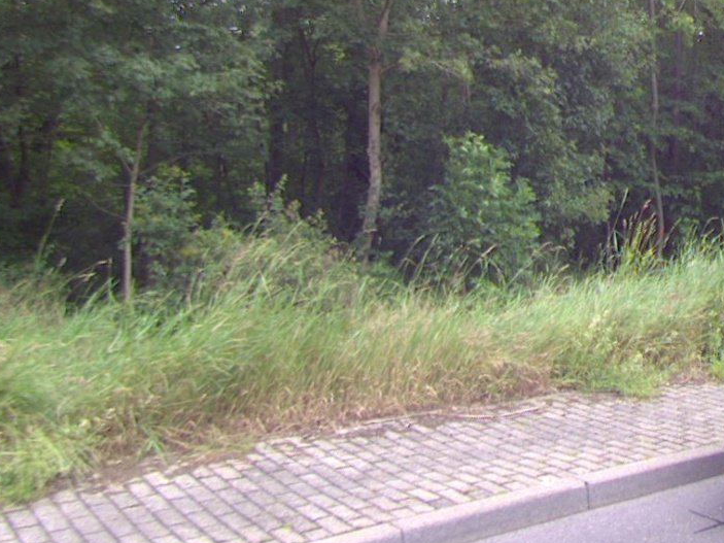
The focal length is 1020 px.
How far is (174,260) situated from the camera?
10083 millimetres

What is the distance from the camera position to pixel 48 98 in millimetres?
11341

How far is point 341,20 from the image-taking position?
36.5 ft

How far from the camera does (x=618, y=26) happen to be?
12.9 meters

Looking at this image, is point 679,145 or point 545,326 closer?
point 545,326

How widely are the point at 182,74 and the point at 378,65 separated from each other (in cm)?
252

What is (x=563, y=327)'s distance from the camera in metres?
6.78

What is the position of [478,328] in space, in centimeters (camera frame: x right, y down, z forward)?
(77, 36, 673)

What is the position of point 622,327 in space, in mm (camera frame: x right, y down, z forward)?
(1821, 386, 7018)

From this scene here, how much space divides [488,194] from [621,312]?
445cm

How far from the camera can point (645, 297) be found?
24.3ft

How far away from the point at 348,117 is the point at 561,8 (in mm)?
4180

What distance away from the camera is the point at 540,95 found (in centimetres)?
1184

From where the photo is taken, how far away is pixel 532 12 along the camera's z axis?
1124cm

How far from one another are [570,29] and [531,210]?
2137mm

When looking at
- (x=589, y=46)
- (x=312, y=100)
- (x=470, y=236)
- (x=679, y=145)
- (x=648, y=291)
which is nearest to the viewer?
(x=648, y=291)

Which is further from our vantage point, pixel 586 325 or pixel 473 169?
pixel 473 169

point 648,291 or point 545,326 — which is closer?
point 545,326

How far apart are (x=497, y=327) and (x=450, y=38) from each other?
5704 mm

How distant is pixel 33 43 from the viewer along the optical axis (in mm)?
10367

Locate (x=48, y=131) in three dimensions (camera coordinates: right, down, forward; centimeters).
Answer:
(-450, -202, 1616)

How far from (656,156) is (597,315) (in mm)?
13801

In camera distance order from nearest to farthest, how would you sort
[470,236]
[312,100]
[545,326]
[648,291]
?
[545,326] < [648,291] < [470,236] < [312,100]
